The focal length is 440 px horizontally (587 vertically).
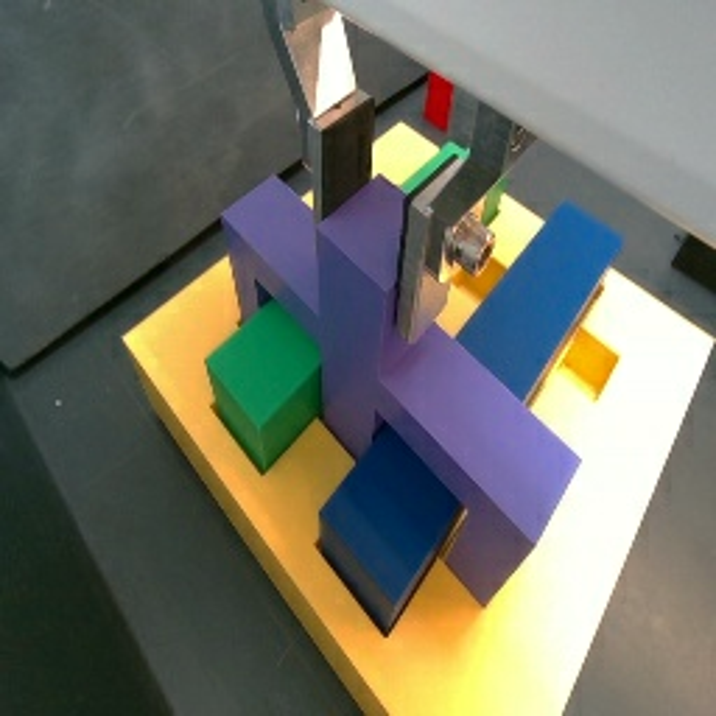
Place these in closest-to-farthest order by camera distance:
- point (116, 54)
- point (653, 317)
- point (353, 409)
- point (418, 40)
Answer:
point (418, 40)
point (353, 409)
point (653, 317)
point (116, 54)

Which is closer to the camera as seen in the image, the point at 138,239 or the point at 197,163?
the point at 138,239

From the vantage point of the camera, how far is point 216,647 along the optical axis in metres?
0.21

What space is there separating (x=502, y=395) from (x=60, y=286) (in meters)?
0.28

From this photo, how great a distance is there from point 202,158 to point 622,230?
13.76 inches

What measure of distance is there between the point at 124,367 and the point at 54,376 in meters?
0.04

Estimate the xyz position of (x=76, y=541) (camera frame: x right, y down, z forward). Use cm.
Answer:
(-14.1, 7.0, 22.4)

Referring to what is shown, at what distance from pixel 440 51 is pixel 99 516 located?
24.7 centimetres

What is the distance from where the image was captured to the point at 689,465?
0.874ft

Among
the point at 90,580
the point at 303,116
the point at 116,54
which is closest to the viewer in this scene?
the point at 303,116

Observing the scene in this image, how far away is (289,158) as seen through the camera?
0.38 m

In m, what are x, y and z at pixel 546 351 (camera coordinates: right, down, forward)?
(0.090, -0.003, 0.199)

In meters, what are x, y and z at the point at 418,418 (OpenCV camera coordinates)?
(0.023, 0.014, 0.147)

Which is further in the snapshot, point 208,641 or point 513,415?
point 208,641

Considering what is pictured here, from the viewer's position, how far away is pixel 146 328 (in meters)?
0.23

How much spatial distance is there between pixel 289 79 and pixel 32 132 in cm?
24.3

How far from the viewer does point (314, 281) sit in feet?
0.58

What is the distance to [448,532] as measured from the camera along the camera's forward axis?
0.18 m

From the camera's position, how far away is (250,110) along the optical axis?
356 mm

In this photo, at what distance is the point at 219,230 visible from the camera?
0.35m

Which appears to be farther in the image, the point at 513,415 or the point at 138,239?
the point at 138,239

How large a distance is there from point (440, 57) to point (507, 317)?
0.490 feet

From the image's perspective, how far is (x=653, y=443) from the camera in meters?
0.21
